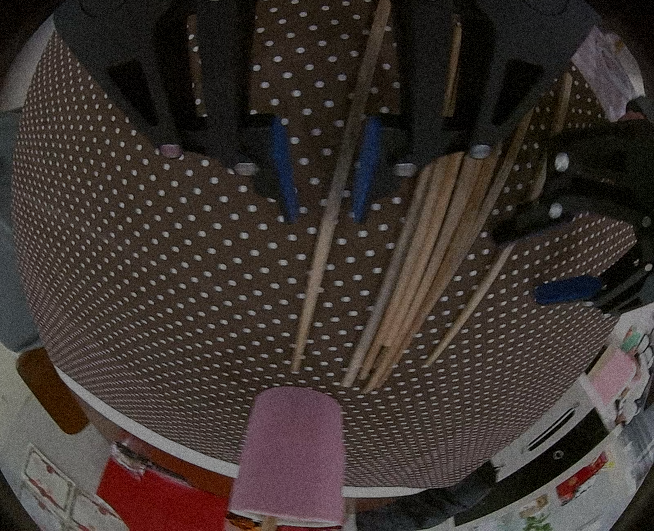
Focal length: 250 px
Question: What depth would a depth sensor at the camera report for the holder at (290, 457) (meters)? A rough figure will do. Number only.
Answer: 0.14

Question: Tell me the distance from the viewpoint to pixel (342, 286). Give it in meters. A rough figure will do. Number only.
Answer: 0.15

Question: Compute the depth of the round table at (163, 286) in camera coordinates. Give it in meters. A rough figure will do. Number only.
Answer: 0.15

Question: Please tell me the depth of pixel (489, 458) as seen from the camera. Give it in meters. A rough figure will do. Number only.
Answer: 0.30

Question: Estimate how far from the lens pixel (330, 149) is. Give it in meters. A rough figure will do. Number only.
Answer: 0.11

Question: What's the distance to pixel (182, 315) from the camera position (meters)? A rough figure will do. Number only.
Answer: 0.16

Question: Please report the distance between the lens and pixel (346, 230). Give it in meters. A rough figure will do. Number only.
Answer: 0.13

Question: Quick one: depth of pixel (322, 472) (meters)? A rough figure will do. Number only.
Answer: 0.13

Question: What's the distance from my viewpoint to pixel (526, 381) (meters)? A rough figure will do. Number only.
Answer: 0.20

